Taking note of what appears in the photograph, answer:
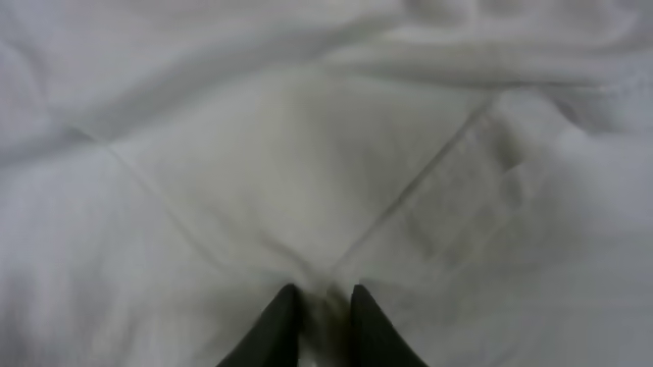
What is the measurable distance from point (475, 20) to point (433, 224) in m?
0.073

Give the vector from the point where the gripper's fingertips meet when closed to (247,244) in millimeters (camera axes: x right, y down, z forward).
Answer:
(-22, -16, 2)

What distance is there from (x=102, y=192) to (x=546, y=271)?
15.1 centimetres

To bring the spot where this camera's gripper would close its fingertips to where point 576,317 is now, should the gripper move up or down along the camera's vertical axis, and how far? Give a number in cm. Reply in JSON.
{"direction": "down", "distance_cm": 1.8}

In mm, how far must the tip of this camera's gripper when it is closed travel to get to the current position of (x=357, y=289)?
12

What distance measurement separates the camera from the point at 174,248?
9.4 cm

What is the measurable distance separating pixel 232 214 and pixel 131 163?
3.1cm

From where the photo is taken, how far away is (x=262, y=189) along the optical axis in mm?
98

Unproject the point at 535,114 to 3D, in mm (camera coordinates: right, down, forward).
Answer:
(77, -26, 121)

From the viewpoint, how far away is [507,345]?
120 mm

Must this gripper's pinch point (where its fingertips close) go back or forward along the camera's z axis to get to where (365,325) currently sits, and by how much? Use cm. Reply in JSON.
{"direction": "back", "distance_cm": 2.3}

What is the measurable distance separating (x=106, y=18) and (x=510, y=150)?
13.4 cm

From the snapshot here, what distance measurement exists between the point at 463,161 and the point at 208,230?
0.284 ft

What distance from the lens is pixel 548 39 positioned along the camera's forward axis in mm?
122

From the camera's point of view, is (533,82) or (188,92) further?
(533,82)

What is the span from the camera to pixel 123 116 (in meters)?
0.091

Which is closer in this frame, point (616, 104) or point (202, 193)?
point (202, 193)

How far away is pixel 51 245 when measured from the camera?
88mm

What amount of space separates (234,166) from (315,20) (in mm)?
52

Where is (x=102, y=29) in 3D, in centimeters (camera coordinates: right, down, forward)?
(-6.1, -4.2, 9.0)

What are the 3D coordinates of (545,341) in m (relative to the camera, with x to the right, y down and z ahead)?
(0.082, 0.059, 0.123)

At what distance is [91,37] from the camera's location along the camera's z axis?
89 mm

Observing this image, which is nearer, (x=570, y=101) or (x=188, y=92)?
(x=188, y=92)

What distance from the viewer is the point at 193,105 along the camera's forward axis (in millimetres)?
95

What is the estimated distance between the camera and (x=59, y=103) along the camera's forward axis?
0.287ft
